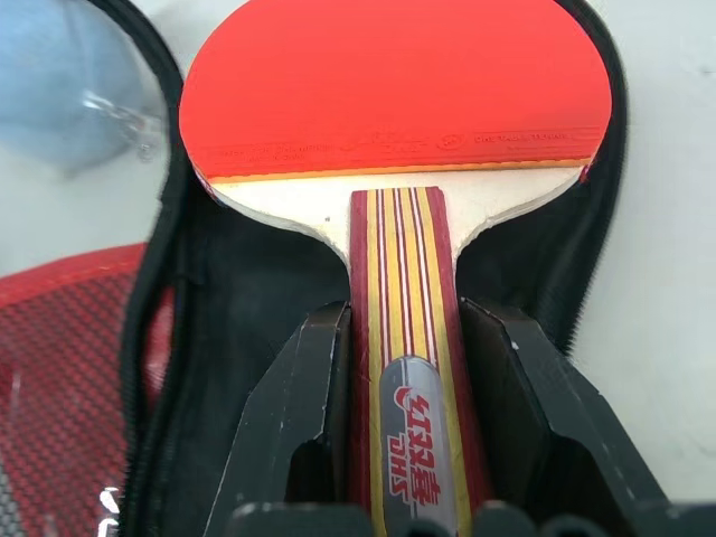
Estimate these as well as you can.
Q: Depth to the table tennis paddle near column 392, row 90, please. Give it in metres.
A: About 0.128m.
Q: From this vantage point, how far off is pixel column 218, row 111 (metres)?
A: About 0.132m.
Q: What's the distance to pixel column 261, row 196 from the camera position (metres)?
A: About 0.120m.
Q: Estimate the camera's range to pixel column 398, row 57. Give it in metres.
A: About 0.130m.
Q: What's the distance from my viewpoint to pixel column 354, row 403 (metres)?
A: About 0.081m.
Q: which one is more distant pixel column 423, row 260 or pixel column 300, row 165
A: Pixel column 300, row 165.
